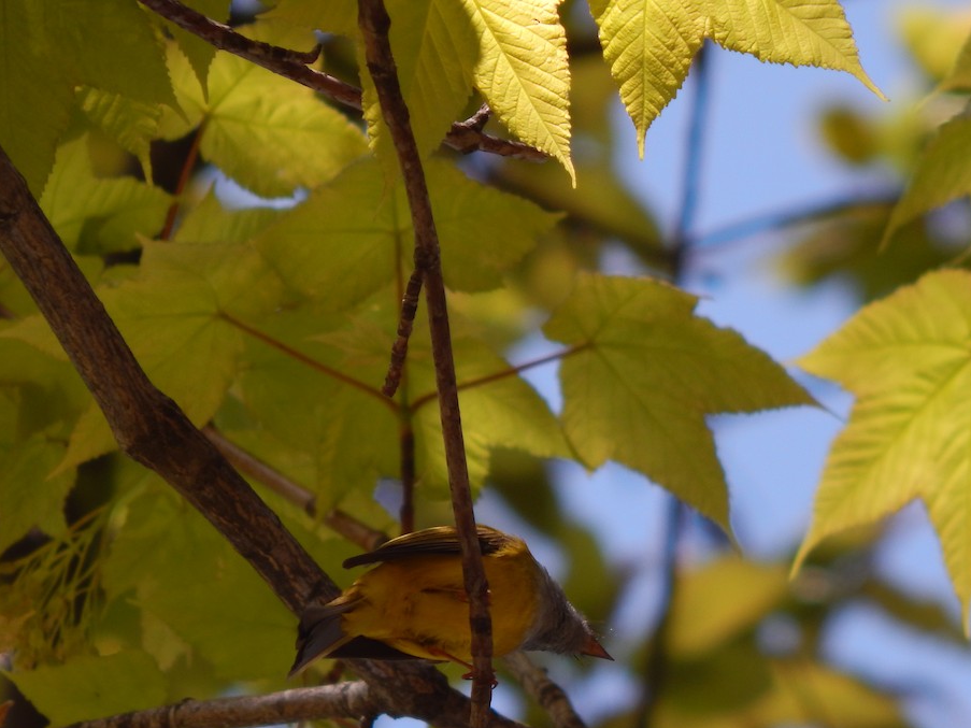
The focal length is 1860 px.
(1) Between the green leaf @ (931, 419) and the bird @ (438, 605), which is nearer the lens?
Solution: The bird is closer.
